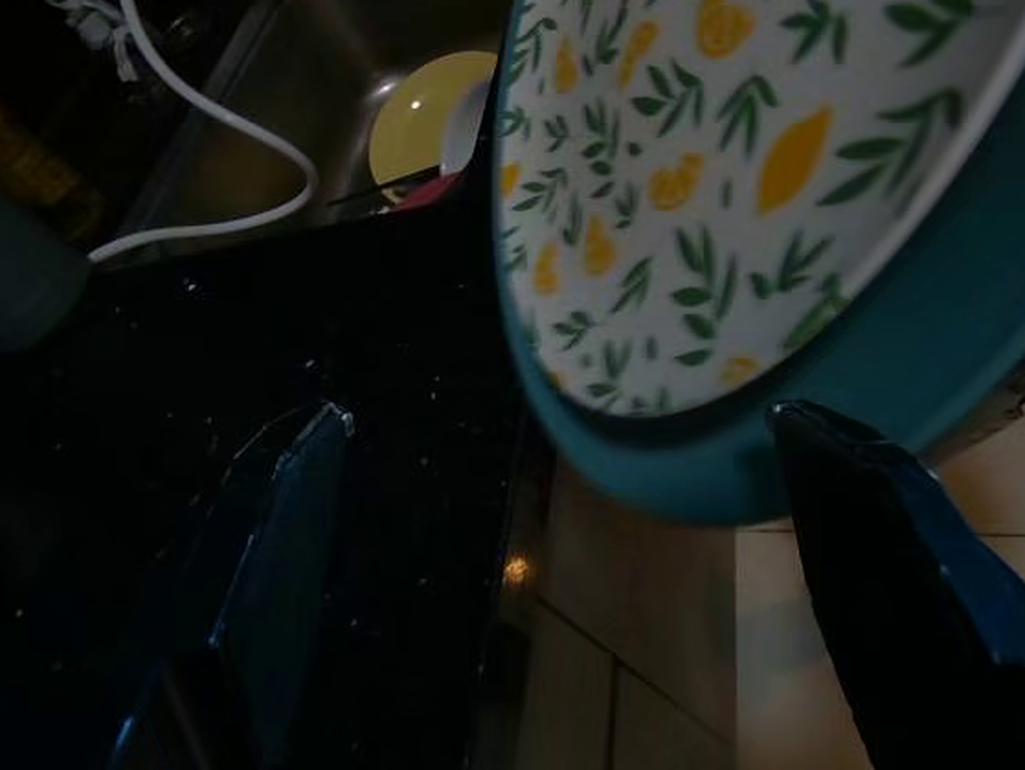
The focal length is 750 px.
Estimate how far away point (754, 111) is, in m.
0.151
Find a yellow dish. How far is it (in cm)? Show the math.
Pixel: (423, 118)
Edges: (381, 183), (459, 52)
Size in the image = sqrt((459 - 381)**2 + (183 - 52)**2) = 152 px
Physical size ~ 18.9 cm
Depth = focal length * physical size / size in the image = 750 * 18.9 / 152 = 93.3 cm
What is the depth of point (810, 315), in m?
0.121
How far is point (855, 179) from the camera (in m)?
0.117
